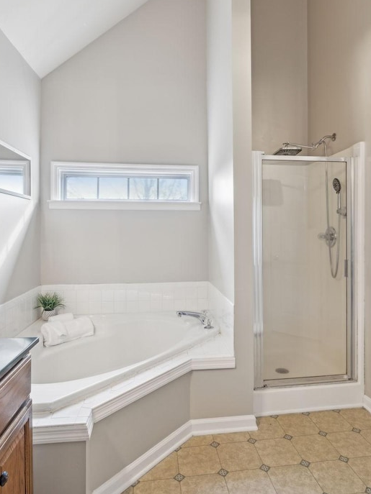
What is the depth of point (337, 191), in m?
2.602
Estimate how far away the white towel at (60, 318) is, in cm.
270.3
